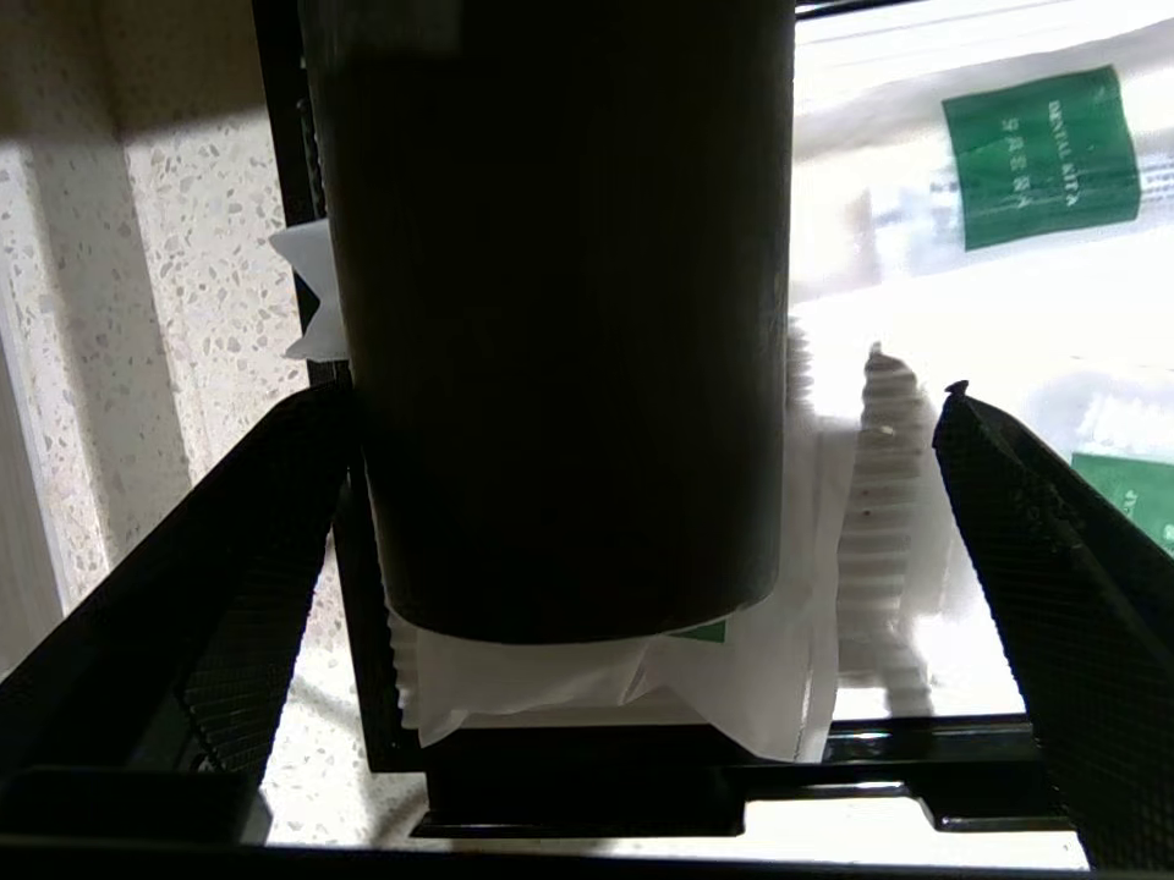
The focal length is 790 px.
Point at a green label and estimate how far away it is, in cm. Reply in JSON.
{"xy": [1038, 132], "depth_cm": 15.0}
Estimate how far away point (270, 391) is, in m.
0.253
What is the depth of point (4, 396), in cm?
21.3
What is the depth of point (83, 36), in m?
0.235
